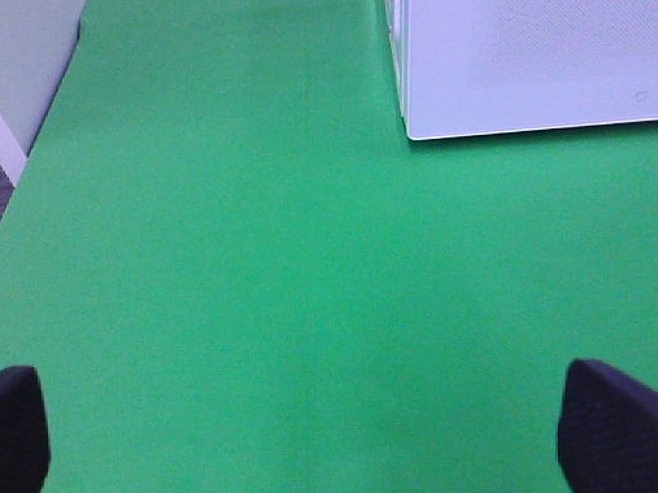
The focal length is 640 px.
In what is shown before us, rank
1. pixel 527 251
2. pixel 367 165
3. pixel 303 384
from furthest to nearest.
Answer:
pixel 367 165
pixel 527 251
pixel 303 384

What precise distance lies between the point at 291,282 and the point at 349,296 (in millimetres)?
46

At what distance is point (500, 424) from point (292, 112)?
34.6 centimetres

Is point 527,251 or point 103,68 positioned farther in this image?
point 103,68

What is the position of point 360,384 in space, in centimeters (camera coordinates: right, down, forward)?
(2.0, 8.9, 41.5)

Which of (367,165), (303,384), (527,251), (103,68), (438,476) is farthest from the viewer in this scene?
(103,68)

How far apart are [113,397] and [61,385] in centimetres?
4.0

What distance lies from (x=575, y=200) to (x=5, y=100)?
498 mm

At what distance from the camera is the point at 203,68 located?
26.30 inches

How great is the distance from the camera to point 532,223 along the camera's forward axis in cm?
49.1

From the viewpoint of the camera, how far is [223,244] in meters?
0.504

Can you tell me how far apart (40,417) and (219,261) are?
1.237 ft

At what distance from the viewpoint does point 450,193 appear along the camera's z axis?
1.704 feet

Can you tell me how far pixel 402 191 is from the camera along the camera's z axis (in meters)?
0.526

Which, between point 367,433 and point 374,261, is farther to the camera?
point 374,261

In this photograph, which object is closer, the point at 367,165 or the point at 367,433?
the point at 367,433

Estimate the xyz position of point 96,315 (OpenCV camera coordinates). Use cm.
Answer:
(-17.1, 5.1, 46.8)

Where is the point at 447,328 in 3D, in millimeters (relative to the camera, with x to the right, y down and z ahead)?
(80, 56, 437)

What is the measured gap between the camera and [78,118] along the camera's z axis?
629mm

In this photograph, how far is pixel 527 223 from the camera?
1.613 ft

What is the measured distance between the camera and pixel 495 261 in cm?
47.2

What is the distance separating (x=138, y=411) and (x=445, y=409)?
0.646 feet

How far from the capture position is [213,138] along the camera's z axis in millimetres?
592
